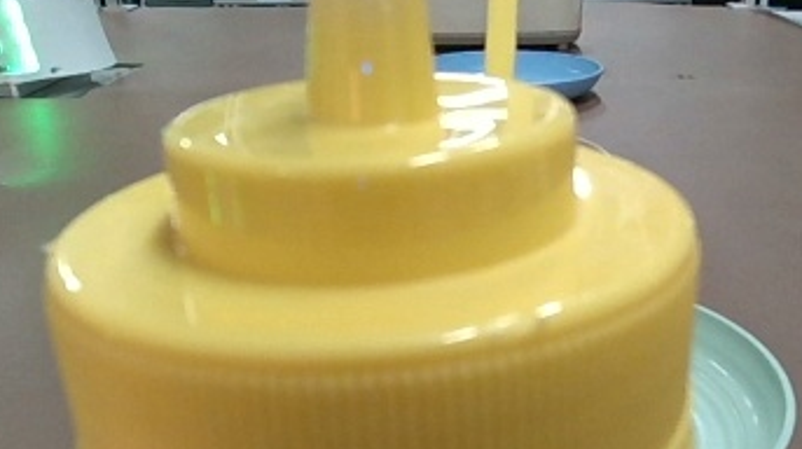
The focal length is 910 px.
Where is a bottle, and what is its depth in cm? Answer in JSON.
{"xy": [379, 445], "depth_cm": 7.3}
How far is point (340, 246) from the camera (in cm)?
7.6
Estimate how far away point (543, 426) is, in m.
0.077
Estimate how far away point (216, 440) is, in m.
0.074
